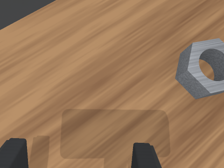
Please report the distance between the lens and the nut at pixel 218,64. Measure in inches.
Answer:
Roughly 7.0 in from the viewpoint.
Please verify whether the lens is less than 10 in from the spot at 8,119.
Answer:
yes
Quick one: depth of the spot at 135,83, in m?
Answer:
About 0.173 m.
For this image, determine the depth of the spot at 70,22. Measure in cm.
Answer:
I'd estimate 17.7 cm.
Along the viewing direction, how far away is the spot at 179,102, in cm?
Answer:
17.4 cm from the camera.
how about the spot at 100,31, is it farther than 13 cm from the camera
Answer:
yes
